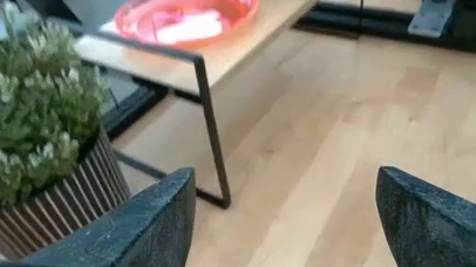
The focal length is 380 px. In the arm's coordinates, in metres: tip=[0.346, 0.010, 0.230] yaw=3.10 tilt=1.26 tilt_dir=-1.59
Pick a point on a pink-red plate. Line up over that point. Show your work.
Pink-red plate: at (192, 14)
Where the gripper would land: below the image
Offset right in the image ≈ -0.083 m
Offset up in the image ≈ 0.337 m
Image right, in the arm's axes = (cos(yaw), sin(yaw)) = (cos(3.10), sin(3.10)) = (-0.999, 0.042)
Image up, in the arm's axes = (-sin(yaw), cos(yaw)) = (-0.042, -0.999)
Move = offset right × image right + offset up × image up = -0.083 × (-0.999, 0.042) + 0.337 × (-0.042, -0.999) = (0.069, -0.340) m
Goal = tip + move = (0.346, 0.010) + (0.069, -0.340) = (0.415, -0.330) m
Distance to move = √(0.069² + (-0.340)²) = 0.347 m
Lined up before the move (within 0.02 m)? 0.347 ≥ 0.02, so no
